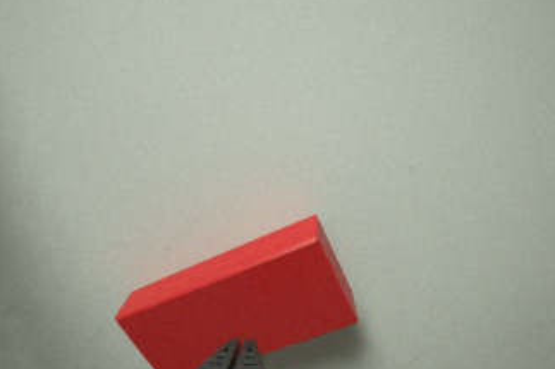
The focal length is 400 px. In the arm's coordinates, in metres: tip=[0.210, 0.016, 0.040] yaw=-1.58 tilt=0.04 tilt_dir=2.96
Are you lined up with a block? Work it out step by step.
Block: pixel (241, 301)
Spot straight below the gripper: (252, 317)
Error right in the picture ≈ -0.003 m
Error up in the picture ≈ 0.008 m
Picture right, in the arm's axes = (cos(yaw), sin(yaw)) = (cos(-1.58), sin(-1.58)) = (-0.009, -1.000)
Picture up, in the arm's axes = (-sin(yaw), cos(yaw)) = (1.000, -0.009)
Move = error right × picture right + error up × picture up = -0.003 × (-0.009, -1.000) + 0.008 × (1.000, -0.009) = (0.008, 0.003) m
Target = tip + move = (0.210, 0.016) + (0.008, 0.003) = (0.218, 0.019) m
Distance to move = √(0.008² + 0.003²) = 0.009 m
Lined up (within 0.02 m)? 0.009 < 0.02, so yes
